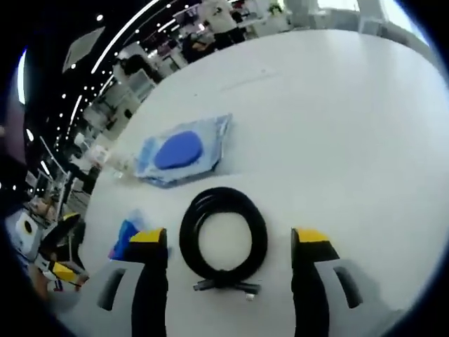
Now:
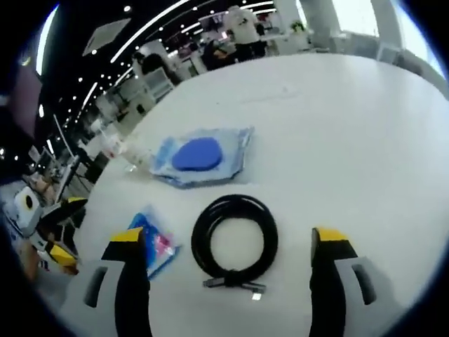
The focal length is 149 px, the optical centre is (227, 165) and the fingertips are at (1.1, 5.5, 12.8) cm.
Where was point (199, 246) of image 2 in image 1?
[187, 246]
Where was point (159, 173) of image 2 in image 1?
[143, 175]
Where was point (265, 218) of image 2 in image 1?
[250, 211]
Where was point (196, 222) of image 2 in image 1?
[182, 221]
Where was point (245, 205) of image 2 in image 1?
[229, 198]
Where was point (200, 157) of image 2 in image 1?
[181, 153]
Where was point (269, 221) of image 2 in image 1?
[255, 214]
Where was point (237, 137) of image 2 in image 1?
[214, 125]
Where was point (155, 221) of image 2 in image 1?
[142, 225]
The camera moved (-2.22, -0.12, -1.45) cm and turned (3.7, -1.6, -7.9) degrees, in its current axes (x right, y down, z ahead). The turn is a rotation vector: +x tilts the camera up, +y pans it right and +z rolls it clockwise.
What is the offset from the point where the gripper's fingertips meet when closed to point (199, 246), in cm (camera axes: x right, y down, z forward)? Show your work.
Match in image 1: (187, 246)
Lens distortion: too large to triangulate
Depth by eye ≈ 15.8 cm
Right of the camera ≈ -3.3 cm
Down from the camera ≈ 9.7 cm
Offset = (right, down, depth) - fingertips = (-3.3, 9.7, 15.8) - (1.1, 5.5, 12.8) = (-4.4, 4.2, 3.0) cm
Is that point where the fingertips would close? no
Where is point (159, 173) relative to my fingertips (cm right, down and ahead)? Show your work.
Match in image 1: (143, 175)
Lens distortion: too large to triangulate
Depth by eye ≈ 27.6 cm
Right of the camera ≈ -13.6 cm
Down from the camera ≈ 1.4 cm
Offset = (right, down, depth) - fingertips = (-13.6, 1.4, 27.6) - (1.1, 5.5, 12.8) = (-14.7, -4.1, 14.8) cm
Is that point where the fingertips would close? no
